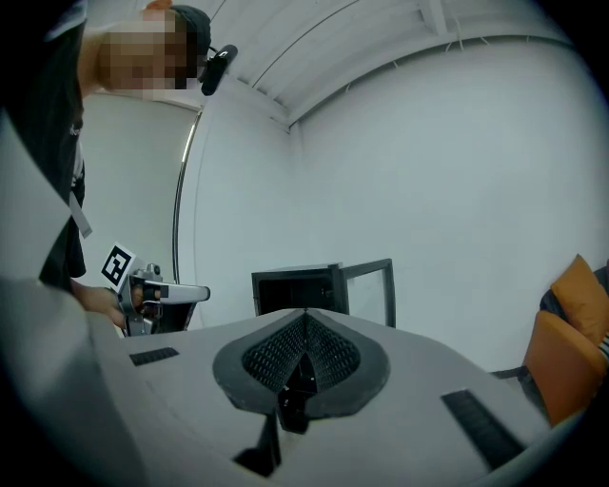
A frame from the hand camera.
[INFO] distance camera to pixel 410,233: 32 inches
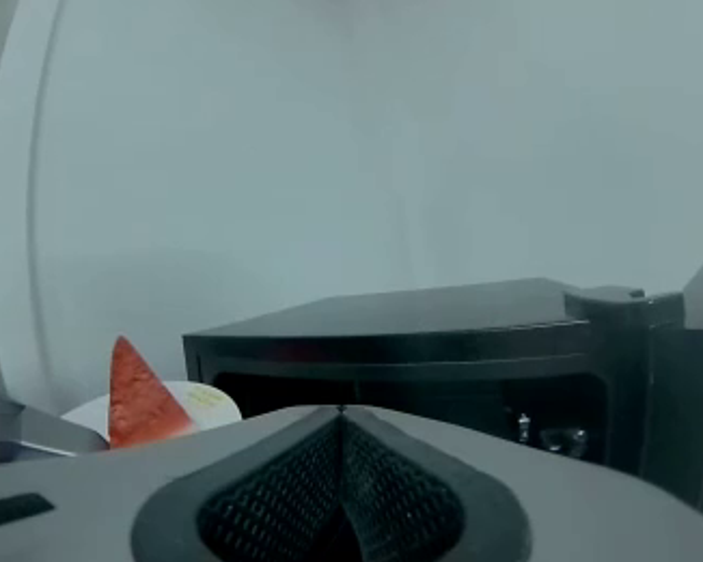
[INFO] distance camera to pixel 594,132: 23 inches
